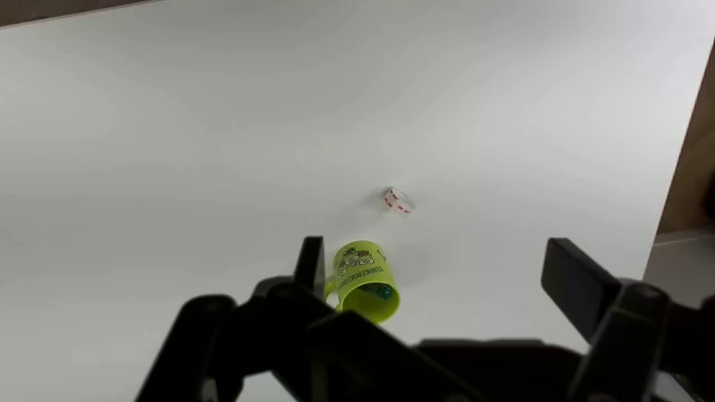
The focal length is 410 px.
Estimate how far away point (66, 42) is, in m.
0.428
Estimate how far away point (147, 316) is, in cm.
63.0
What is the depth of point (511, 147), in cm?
59.0
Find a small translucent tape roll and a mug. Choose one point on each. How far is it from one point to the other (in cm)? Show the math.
Small translucent tape roll: pixel (398, 201), depth: about 55.7 cm
Mug: pixel (361, 281), depth: about 55.1 cm
Gap across the image: about 11.8 cm
Depth gap = 55.7 - 55.1 = 0.6 cm
Total distance = sqrt(gap across the image^2 + depth gap^2) = sqrt(11.8^2 + 0.6^2) = 11.8 cm
